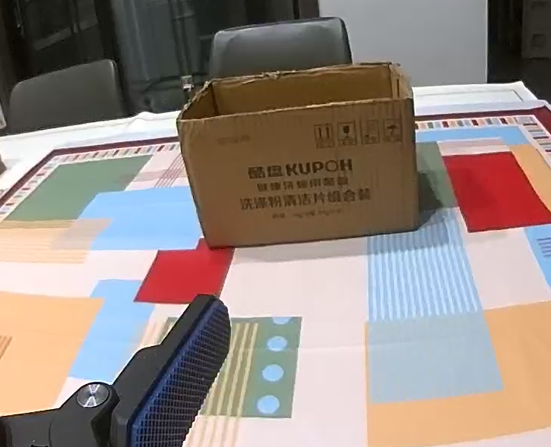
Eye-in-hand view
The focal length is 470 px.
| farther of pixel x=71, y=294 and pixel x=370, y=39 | pixel x=370, y=39 |
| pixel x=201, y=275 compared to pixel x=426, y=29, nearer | pixel x=201, y=275 |
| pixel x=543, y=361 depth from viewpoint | 31.2cm |
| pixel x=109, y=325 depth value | 45.3cm |
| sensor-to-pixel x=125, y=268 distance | 52.9cm |
